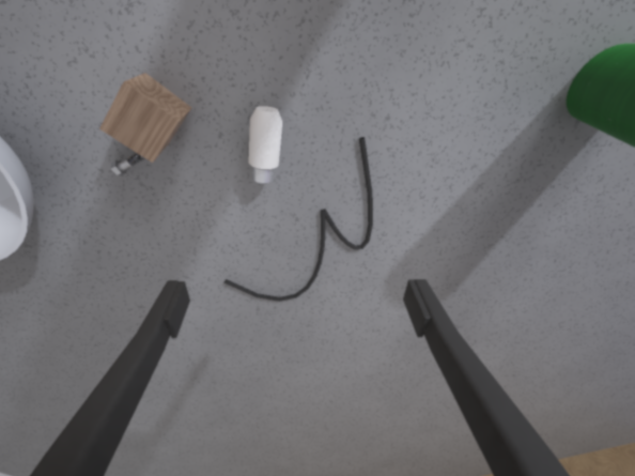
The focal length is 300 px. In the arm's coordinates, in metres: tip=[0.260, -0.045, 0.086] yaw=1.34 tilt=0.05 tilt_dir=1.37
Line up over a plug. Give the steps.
Plug: at (264, 143)
Going straight down, the gripper lands at: (286, 159)
Error right in the picture ≈ -0.014 m
Error up in the picture ≈ 0.019 m
Picture right, in the arm's axes = (cos(yaw), sin(yaw)) = (cos(1.34), sin(1.34)) = (0.229, 0.973)
Picture up, in the arm's axes = (-sin(yaw), cos(yaw)) = (-0.973, 0.229)
Move = error right × picture right + error up × picture up = -0.014 × (0.229, 0.973) + 0.019 × (-0.973, 0.229) = (-0.022, -0.009) m
New position = tip + move = (0.260, -0.045) + (-0.022, -0.009) = (0.238, -0.054) m
Distance to move = √((-0.022)² + (-0.009)²) = 0.024 m
Lined up before the move (within 0.02 m)? 0.024 ≥ 0.02, so no
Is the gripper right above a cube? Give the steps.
Cube: at (144, 116)
Going straight down, the gripper lands at: (286, 159)
Error right in the picture ≈ -0.078 m
Error up in the picture ≈ 0.041 m
Picture right, in the arm's axes = (cos(yaw), sin(yaw)) = (cos(1.34), sin(1.34)) = (0.229, 0.973)
Picture up, in the arm's axes = (-sin(yaw), cos(yaw)) = (-0.973, 0.229)
Move = error right × picture right + error up × picture up = -0.078 × (0.229, 0.973) + 0.041 × (-0.973, 0.229) = (-0.058, -0.067) m
New position = tip + move = (0.260, -0.045) + (-0.058, -0.067) = (0.202, -0.112) m
Distance to move = √((-0.058)² + (-0.067)²) = 0.089 m
Lined up (within 0.02 m)? 0.089 ≥ 0.02, so no
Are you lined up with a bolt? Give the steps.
Bolt: at (125, 164)
Going straight down, the gripper lands at: (286, 159)
Error right in the picture ≈ -0.112 m
Error up in the picture ≈ 0.003 m
Picture right, in the arm's axes = (cos(yaw), sin(yaw)) = (cos(1.34), sin(1.34)) = (0.229, 0.973)
Picture up, in the arm's axes = (-sin(yaw), cos(yaw)) = (-0.973, 0.229)
Move = error right × picture right + error up × picture up = -0.112 × (0.229, 0.973) + 0.003 × (-0.973, 0.229) = (-0.029, -0.108) m
New position = tip + move = (0.260, -0.045) + (-0.029, -0.108) = (0.231, -0.153) m
Distance to move = √((-0.029)² + (-0.108)²) = 0.112 m
Lined up (within 0.02 m)? 0.112 ≥ 0.02, so no
